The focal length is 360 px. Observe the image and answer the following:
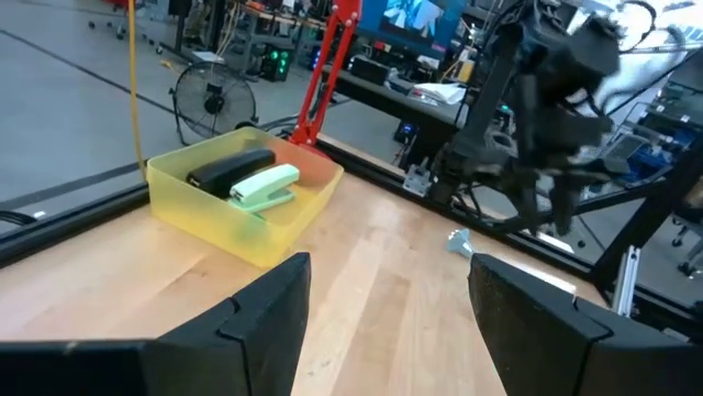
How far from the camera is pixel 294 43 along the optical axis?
16.134 ft

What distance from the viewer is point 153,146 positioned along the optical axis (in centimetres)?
260.2

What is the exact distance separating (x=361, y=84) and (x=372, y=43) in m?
0.135

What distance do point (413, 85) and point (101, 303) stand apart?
3.768ft

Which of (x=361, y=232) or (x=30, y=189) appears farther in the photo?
(x=30, y=189)

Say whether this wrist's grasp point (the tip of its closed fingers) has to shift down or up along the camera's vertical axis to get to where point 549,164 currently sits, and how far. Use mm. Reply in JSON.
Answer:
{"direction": "up", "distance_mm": 64}

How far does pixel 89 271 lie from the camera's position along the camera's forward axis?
33.3cm

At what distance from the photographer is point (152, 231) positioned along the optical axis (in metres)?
0.409

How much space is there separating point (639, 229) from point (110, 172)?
2.483 metres

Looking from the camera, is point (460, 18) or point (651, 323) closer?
point (651, 323)

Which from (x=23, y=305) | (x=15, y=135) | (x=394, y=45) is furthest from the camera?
(x=15, y=135)

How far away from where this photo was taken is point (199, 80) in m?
2.552

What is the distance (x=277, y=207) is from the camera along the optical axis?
551mm

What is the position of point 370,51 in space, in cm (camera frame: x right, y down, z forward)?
(5.1, -47.3, 111.4)

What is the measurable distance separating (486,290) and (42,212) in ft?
7.263

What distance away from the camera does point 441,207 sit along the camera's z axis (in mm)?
763

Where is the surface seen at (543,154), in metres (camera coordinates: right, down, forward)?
(0.227, -0.057, 0.424)

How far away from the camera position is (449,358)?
403 millimetres

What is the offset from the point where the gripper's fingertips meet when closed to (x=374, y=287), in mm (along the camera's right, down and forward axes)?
(16, 93, 358)

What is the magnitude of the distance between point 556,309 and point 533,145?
0.413 metres

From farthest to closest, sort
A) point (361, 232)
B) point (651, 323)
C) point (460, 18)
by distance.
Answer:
1. point (460, 18)
2. point (651, 323)
3. point (361, 232)

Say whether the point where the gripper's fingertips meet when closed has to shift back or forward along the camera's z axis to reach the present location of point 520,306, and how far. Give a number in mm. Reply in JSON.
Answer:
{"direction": "back", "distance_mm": 33}

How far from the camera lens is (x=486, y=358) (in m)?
0.424

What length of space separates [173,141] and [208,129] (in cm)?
31.4

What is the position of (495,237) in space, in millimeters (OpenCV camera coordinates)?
(298, 74, 747)

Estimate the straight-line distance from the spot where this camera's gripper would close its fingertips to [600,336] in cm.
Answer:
6.0

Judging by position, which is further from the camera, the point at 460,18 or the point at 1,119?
the point at 1,119
